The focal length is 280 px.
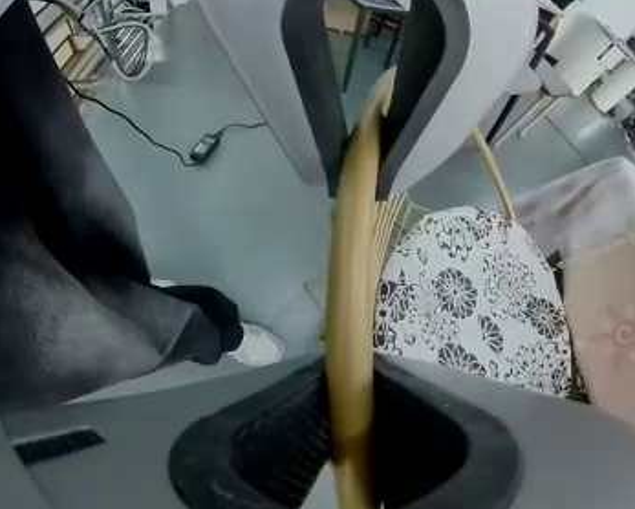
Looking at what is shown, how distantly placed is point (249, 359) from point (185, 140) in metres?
0.845

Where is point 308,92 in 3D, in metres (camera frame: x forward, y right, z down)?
(0.086, -0.004, -0.056)

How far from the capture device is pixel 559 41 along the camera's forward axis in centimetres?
157.3

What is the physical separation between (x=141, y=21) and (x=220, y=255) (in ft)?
5.155

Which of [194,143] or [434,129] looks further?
[194,143]

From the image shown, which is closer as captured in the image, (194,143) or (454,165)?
(194,143)

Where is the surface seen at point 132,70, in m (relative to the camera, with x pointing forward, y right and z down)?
(1.056, -0.937, -0.858)

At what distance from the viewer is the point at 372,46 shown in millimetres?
1274

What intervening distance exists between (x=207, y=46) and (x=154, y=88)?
14.35 inches

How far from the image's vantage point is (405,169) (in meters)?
0.104

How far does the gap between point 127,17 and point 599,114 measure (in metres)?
4.316

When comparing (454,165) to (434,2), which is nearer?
(434,2)

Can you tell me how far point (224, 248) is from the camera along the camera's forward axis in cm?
91.2

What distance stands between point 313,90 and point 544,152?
2.048 metres

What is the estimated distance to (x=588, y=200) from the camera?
0.404 metres

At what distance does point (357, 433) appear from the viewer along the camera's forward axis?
9.3cm

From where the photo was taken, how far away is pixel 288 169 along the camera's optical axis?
3.355 ft

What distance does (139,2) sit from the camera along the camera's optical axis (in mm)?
1211

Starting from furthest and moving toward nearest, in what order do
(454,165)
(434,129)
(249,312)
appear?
(454,165)
(249,312)
(434,129)

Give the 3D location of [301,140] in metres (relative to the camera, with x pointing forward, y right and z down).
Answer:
(0.101, -0.007, -0.044)

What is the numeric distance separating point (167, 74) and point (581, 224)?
1628 millimetres

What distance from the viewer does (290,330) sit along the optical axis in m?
0.867

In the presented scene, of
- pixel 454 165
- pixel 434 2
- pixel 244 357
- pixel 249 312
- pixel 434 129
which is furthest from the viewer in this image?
pixel 454 165
